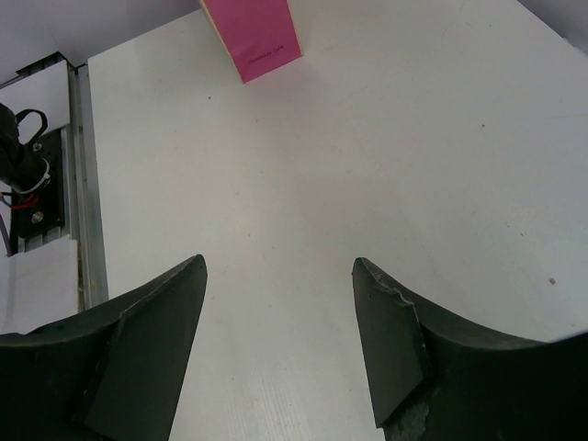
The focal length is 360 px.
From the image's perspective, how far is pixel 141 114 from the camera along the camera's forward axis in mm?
607

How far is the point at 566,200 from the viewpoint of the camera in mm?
394

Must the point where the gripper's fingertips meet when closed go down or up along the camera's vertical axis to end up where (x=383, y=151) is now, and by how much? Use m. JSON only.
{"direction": "up", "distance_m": 0.115}

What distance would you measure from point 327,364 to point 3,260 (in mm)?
506

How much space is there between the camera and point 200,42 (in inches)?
25.93

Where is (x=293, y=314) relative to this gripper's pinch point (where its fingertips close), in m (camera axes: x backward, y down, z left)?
(-0.254, 0.083, -0.005)

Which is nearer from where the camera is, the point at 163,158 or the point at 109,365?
the point at 109,365

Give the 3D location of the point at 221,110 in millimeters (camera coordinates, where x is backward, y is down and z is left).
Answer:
(-569, -183, 115)

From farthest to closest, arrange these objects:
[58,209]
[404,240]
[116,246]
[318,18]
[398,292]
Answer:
[318,18], [58,209], [116,246], [404,240], [398,292]

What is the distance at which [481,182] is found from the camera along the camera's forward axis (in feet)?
1.393

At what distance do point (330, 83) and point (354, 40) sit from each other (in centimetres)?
9.6

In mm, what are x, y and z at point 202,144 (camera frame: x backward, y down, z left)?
(-546, -123, 139)

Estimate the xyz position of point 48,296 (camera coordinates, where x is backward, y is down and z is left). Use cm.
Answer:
(-48.4, 9.6, 33.5)

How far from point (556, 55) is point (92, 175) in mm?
702

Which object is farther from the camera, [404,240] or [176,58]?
[176,58]

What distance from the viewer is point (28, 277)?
50.7 centimetres

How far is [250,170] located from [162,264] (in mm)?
173

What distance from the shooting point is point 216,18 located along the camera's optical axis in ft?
1.586

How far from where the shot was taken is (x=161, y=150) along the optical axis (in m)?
0.560

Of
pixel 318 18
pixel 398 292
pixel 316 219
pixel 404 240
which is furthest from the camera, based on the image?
pixel 318 18

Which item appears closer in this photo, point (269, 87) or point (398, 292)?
point (398, 292)

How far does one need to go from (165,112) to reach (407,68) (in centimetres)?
38.9

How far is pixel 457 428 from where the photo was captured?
0.204ft

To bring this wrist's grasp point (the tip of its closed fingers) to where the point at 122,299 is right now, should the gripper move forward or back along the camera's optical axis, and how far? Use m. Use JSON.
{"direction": "back", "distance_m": 0.054}

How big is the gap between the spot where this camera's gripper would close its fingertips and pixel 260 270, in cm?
29.1

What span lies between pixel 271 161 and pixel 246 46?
0.183 meters

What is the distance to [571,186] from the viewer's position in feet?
1.312
